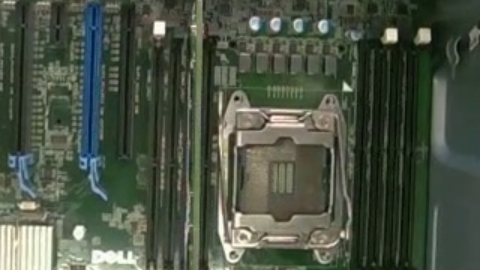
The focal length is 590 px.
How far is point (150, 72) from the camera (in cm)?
35.8
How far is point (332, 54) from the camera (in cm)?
36.2
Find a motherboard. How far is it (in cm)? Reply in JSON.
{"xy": [188, 102], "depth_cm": 35.5}
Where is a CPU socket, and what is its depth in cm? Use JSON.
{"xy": [284, 200], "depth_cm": 35.9}
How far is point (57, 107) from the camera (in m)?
0.356
